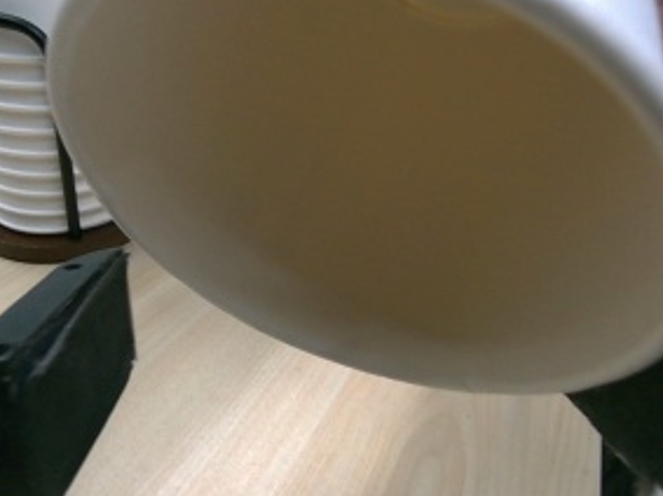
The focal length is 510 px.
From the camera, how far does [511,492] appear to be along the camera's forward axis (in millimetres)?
204

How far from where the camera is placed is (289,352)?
0.808 ft

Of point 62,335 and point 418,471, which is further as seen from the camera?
point 418,471

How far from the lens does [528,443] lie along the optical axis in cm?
22.5

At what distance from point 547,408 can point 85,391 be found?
222mm

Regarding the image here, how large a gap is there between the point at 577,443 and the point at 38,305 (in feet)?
0.75

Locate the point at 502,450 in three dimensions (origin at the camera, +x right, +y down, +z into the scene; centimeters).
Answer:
(7.1, 8.5, 22.0)

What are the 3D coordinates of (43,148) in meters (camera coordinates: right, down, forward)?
(-0.146, -0.051, 0.246)

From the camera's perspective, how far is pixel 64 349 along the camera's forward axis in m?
0.07

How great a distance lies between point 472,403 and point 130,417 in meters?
0.15

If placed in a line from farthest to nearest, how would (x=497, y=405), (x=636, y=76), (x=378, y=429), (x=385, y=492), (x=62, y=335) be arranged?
1. (x=497, y=405)
2. (x=378, y=429)
3. (x=385, y=492)
4. (x=62, y=335)
5. (x=636, y=76)

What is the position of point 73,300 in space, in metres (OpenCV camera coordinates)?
(-0.039, 0.008, 0.075)

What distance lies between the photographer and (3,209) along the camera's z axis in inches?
10.37

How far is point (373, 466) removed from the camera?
0.20 meters

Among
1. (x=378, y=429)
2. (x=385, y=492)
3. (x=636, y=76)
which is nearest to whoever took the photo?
(x=636, y=76)

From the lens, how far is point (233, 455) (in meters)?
0.20

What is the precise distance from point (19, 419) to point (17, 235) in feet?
0.82

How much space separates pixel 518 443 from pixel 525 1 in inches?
8.52

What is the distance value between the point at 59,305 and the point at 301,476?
0.15 m

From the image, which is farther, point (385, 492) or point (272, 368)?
point (272, 368)

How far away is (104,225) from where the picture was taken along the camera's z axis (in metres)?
0.29

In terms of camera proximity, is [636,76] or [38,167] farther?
[38,167]

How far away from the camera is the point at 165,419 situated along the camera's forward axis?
0.671 ft
